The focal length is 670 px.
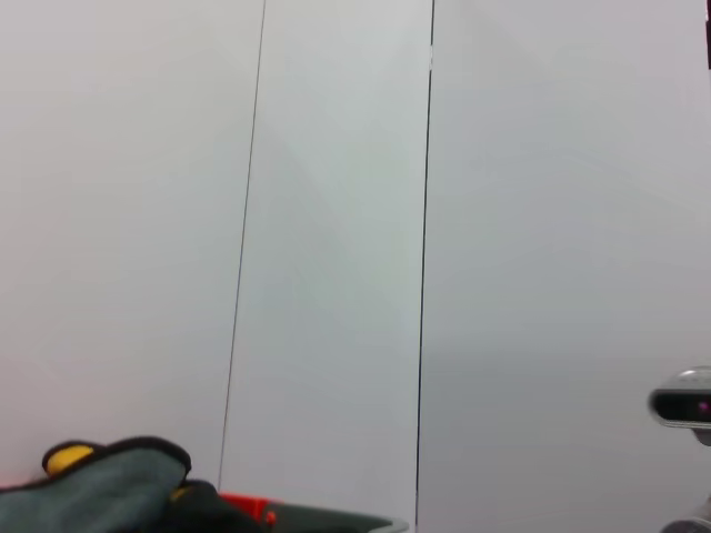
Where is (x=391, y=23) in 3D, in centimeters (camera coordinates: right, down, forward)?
(6.4, -36.2, 99.9)

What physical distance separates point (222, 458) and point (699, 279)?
619mm

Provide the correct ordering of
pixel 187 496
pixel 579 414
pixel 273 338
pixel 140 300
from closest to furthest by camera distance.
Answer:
pixel 187 496, pixel 140 300, pixel 273 338, pixel 579 414

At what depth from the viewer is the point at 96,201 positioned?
1.815 feet

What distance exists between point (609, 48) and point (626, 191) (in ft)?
0.713

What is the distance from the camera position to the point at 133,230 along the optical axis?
0.581 m

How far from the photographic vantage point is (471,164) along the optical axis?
1.025 meters

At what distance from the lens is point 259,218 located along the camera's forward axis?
716mm

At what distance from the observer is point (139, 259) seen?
1.912 feet

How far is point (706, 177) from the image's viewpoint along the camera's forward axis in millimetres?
878

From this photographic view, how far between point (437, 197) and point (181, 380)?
557 millimetres

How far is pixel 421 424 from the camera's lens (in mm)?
965

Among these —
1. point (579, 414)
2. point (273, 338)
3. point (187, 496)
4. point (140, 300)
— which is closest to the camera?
point (187, 496)

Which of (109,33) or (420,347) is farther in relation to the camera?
(420,347)

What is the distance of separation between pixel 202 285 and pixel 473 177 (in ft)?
1.719

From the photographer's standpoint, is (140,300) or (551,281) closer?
(140,300)

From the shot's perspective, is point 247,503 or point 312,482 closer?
point 247,503

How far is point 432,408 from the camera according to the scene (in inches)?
37.95

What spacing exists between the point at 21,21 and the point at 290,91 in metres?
0.323

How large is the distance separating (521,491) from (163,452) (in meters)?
0.569

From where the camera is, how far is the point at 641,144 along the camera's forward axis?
0.923 m

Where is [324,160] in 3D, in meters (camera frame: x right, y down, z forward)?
(-0.028, -0.134, 0.826)

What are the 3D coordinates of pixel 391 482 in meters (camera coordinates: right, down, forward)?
(0.056, 0.277, 0.884)
